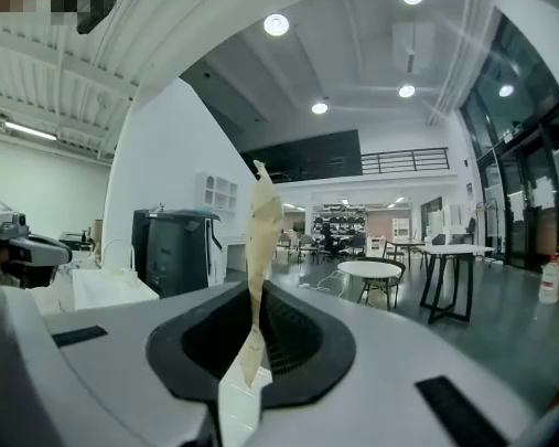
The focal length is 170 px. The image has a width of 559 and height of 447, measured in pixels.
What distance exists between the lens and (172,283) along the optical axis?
1.22 meters

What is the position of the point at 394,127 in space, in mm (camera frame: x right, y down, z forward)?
(4494, -3455, 5128)

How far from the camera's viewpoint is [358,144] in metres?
5.80

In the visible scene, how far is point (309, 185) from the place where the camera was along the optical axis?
639.2 centimetres

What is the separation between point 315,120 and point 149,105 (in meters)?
6.70

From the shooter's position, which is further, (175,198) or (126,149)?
(175,198)

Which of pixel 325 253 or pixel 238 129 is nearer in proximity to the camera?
pixel 325 253

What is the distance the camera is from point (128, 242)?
1158 millimetres

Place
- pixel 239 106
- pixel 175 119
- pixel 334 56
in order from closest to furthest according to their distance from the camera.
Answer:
pixel 175 119
pixel 334 56
pixel 239 106

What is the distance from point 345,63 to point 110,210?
22.396ft

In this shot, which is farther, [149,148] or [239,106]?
[239,106]

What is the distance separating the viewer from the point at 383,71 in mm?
3676

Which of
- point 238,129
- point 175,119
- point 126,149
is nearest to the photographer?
point 126,149

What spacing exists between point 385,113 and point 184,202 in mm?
7383

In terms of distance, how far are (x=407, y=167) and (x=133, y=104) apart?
24.064 ft

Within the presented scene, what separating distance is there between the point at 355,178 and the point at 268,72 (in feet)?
16.17

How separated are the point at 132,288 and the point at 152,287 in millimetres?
493

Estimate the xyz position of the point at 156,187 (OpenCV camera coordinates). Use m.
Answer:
(-1.821, -0.499, 2.019)

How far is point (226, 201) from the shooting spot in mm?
3372

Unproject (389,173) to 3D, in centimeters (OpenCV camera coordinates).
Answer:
(383.9, -158.7, 511.2)

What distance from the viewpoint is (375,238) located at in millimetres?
9328

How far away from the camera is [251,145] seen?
754.1 centimetres

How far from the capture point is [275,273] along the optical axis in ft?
11.60
